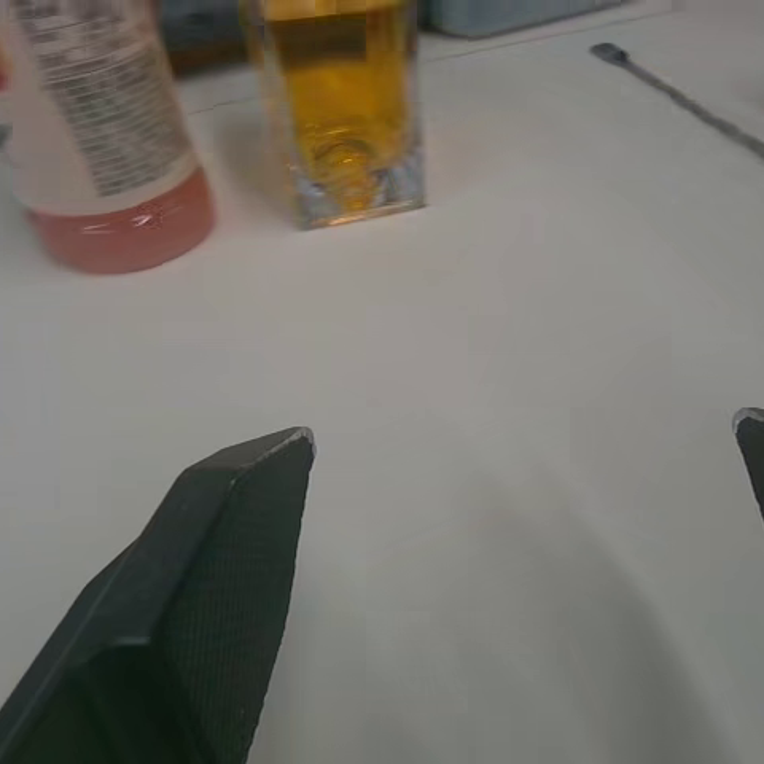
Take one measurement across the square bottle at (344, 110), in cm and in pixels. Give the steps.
True size ~ 5.1 cm
Opposite edges: (270, 115), (414, 106)
Size in the image = sqrt((414 - 270)**2 + (115 - 106)**2) = 144 px
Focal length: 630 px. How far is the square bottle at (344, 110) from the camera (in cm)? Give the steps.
Depth = focal length * true size / size in the image = 630 * 5.1 / 144 = 22.3 cm
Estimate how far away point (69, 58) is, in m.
0.174
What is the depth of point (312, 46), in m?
0.199
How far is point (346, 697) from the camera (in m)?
0.122
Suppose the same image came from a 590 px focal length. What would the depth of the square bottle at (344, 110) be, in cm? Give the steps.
Depth = focal length * true size / size in the image = 590 * 5.1 / 144 = 20.9 cm
